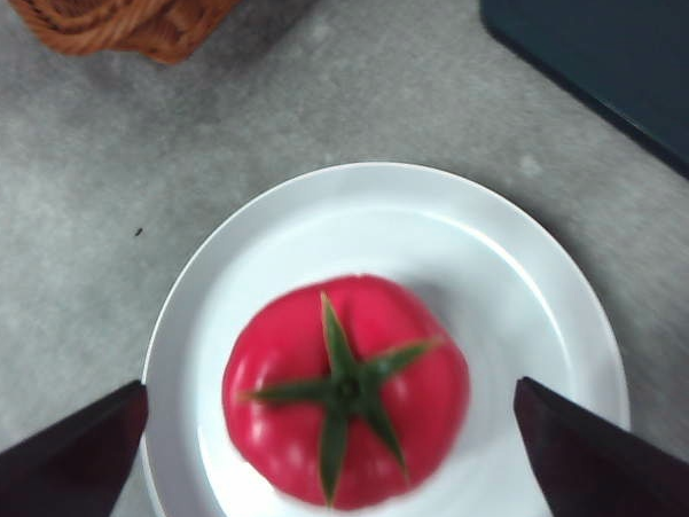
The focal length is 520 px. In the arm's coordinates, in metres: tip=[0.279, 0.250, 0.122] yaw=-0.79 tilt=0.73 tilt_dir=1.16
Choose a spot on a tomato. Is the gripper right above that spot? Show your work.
Tomato: pixel (345, 393)
Spot straight below the gripper: (365, 402)
Offset right in the picture ≈ -0.006 m
Offset up in the picture ≈ 0.003 m
Picture right, in the arm's axes = (cos(yaw), sin(yaw)) = (cos(-0.79), sin(-0.79)) = (0.704, -0.710)
Picture up, in the arm's axes = (-sin(yaw), cos(yaw)) = (0.710, 0.704)
Move = offset right × picture right + offset up × picture up = -0.006 × (0.704, -0.710) + 0.003 × (0.710, 0.704) = (-0.002, 0.006) m
Target = tip + move = (0.279, 0.250) + (-0.002, 0.006) = (0.277, 0.256) m
Distance to move = √((-0.002)² + 0.006²) = 0.006 m
Lined up (within 0.02 m)? 0.006 < 0.02, so yes
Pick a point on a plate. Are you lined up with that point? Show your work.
Plate: pixel (506, 296)
Spot straight below the gripper: (365, 402)
Offset right in the picture ≈ 0.043 m
Offset up in the picture ≈ 0.043 m
Picture right, in the arm's axes = (cos(yaw), sin(yaw)) = (cos(-0.79), sin(-0.79)) = (0.704, -0.710)
Picture up, in the arm's axes = (-sin(yaw), cos(yaw)) = (0.710, 0.704)
Move = offset right × picture right + offset up × picture up = 0.043 × (0.704, -0.710) + 0.043 × (0.710, 0.704) = (0.061, 0.000) m
Target = tip + move = (0.279, 0.250) + (0.061, 0.000) = (0.340, 0.250) m
Distance to move = √(0.061² + 0.000²) = 0.061 m
Lined up (within 0.02 m)? 0.061 ≥ 0.02, so no
